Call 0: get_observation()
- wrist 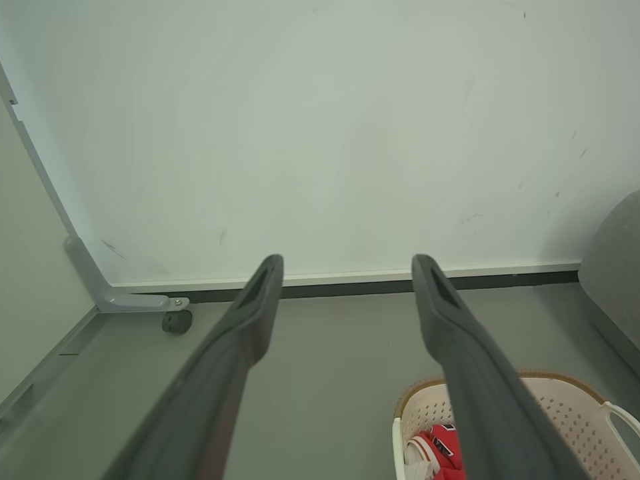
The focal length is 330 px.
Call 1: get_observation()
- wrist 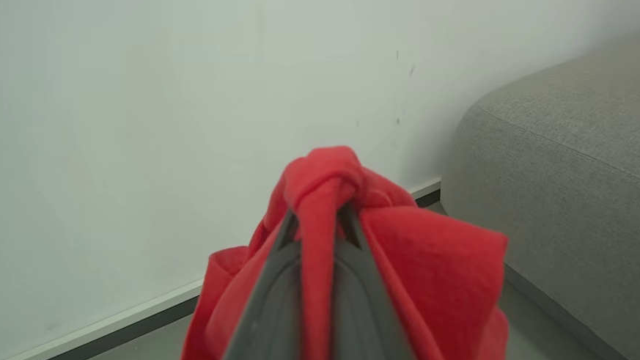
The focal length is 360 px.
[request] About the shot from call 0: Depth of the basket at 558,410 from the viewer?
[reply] 43.2 cm
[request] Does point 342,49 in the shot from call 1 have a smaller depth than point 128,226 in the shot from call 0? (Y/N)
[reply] Y
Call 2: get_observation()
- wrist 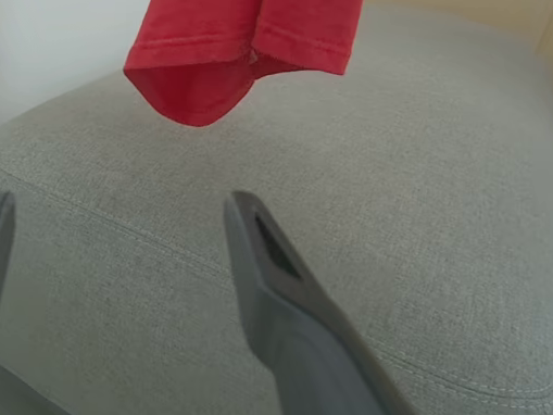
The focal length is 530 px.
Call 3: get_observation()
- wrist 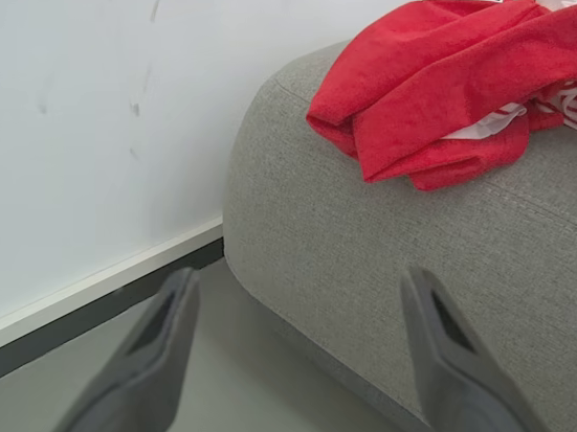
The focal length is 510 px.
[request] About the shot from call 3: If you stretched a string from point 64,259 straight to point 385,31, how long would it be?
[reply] 39.8 cm
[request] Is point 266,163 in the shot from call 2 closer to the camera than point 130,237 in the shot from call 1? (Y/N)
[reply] Y
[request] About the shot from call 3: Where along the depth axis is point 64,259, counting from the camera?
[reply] 54.3 cm
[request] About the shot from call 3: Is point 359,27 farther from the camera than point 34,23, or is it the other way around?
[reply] point 359,27
